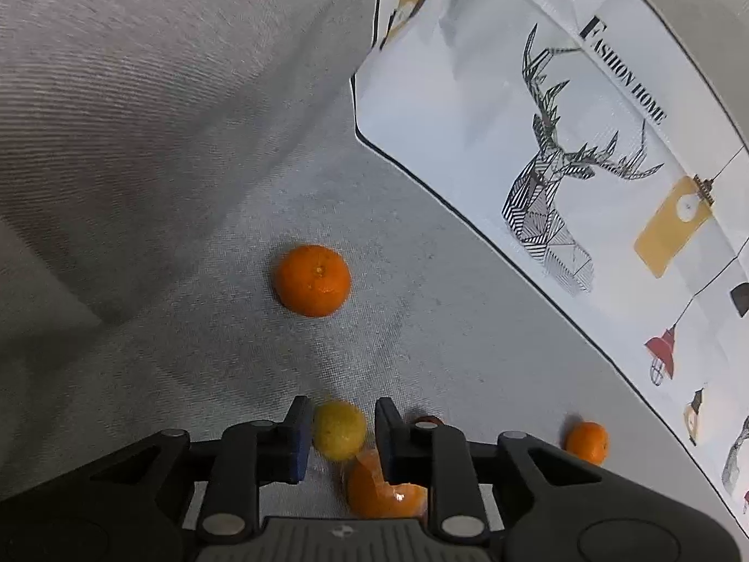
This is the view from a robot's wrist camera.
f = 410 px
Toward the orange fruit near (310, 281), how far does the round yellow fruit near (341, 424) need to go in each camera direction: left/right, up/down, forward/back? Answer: 1.5 centimeters left, 6.7 centimeters up and 1.4 centimeters forward
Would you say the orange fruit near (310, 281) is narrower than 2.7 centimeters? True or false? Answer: false
